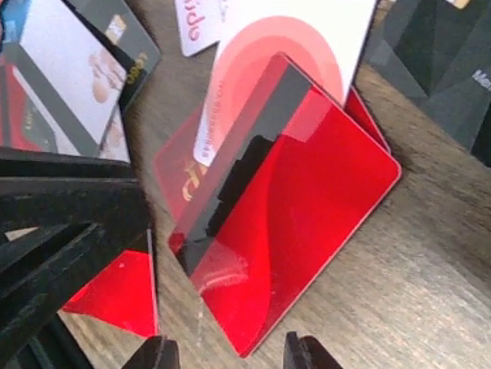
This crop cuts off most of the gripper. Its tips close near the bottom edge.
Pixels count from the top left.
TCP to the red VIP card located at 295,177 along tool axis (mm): 65
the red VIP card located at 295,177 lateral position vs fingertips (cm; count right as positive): 1.9
